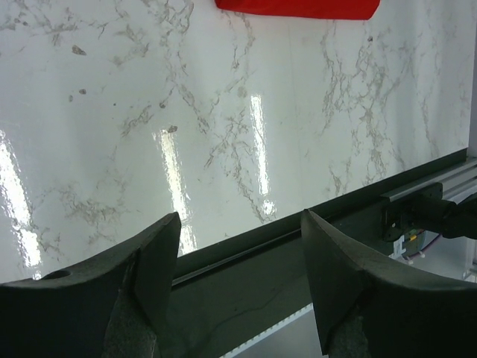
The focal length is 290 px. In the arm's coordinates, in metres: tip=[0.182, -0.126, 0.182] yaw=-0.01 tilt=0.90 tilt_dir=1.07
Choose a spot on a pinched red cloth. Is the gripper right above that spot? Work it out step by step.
Pinched red cloth: pixel (338, 14)
Spot straight below the gripper: (153, 181)
Offset right in the picture: about 0.245 m
Offset up in the picture: about 0.209 m
Picture right, in the arm's axes = (cos(yaw), sin(yaw)) = (cos(-0.01), sin(-0.01)) = (1.000, -0.010)
Picture up, in the arm's axes = (-sin(yaw), cos(yaw)) = (0.010, 1.000)
Move = offset right * picture right + offset up * picture up = 0.245 * (1.000, -0.010) + 0.209 * (0.010, 1.000) = (0.247, 0.207) m
Goal = tip + move = (0.182, -0.126) + (0.247, 0.207) = (0.429, 0.081) m
Length of the move = sqrt(0.247^2 + 0.207^2) = 0.322 m
Lined up (within 0.02 m)? 0.322 >= 0.02, so no
